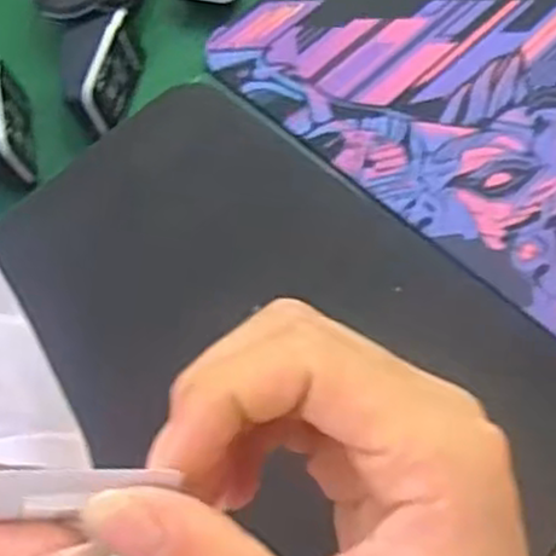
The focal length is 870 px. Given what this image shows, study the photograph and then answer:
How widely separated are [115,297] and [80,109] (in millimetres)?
127

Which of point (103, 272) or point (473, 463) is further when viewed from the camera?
point (103, 272)

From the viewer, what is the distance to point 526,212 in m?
0.466

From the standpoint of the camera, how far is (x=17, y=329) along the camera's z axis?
0.641 ft

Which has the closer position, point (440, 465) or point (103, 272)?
point (440, 465)

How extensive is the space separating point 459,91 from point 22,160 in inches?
9.82

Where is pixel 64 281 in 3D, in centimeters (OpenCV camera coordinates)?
(-9.6, 0.1, 38.5)

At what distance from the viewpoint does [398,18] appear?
523mm

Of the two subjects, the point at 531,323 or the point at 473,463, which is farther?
the point at 531,323

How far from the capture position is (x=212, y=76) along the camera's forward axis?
1.637 feet

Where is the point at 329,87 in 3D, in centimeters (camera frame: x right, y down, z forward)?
(2.9, -11.0, 49.9)

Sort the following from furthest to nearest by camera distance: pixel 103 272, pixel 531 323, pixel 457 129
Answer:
pixel 457 129
pixel 531 323
pixel 103 272

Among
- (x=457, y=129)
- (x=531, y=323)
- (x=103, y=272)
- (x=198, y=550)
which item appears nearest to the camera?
(x=198, y=550)

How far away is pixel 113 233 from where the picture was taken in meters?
0.414

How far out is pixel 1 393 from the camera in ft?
0.703

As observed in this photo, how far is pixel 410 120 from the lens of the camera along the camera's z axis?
1.611 feet

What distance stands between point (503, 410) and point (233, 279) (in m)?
0.139

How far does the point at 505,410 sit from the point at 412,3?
257 millimetres

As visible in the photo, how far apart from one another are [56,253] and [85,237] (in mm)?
19

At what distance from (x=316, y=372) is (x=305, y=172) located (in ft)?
0.931

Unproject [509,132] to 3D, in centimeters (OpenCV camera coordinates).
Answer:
(12.7, -8.2, 48.9)

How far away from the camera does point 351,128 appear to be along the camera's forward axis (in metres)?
0.486

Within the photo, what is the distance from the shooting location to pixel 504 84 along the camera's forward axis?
0.504 metres
